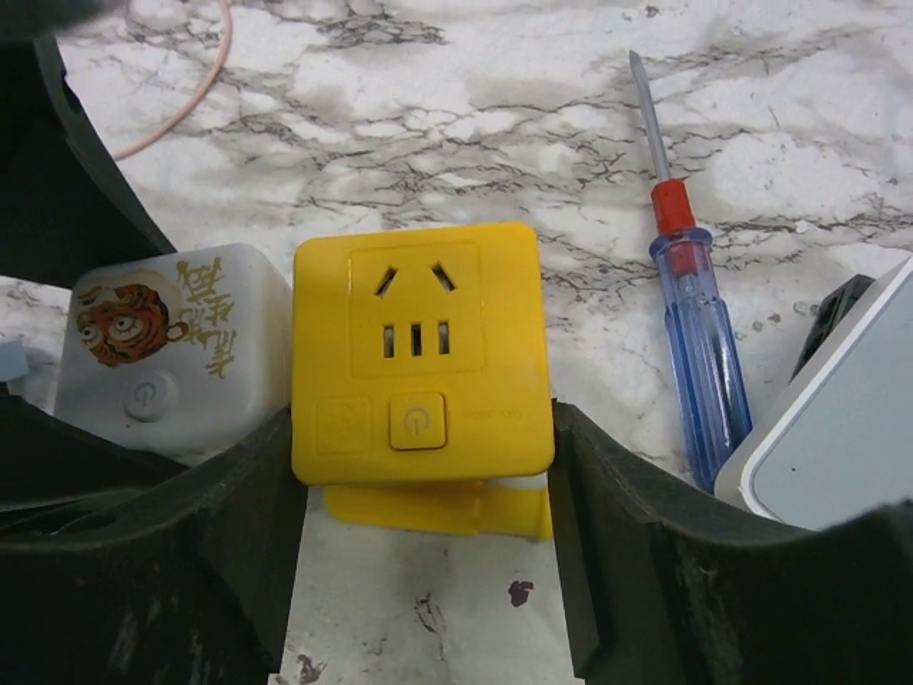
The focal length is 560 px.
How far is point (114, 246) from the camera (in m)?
0.153
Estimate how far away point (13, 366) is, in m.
0.240
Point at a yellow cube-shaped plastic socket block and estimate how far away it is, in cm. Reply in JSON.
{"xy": [420, 367], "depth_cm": 12.5}
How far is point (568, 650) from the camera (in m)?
0.189
